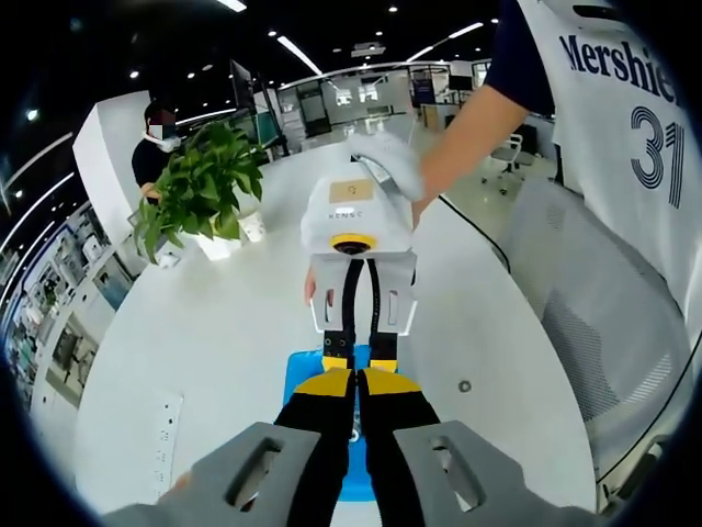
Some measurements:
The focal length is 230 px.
| estimated depth of pixel (294,189) | 87cm. |
| pixel (259,113) to pixel (453,94) dist | 456cm. |
| pixel (485,258) / pixel (269,256) distance | 46cm. |
| depth at pixel (485,258) | 37cm. |
| less depth (pixel (269,256) vs pixel (432,394)) | Pixel (432,394). |
| pixel (259,113) farther than pixel (259,232) by | 70cm. |
| camera-to-pixel (453,94) distance | 369cm. |
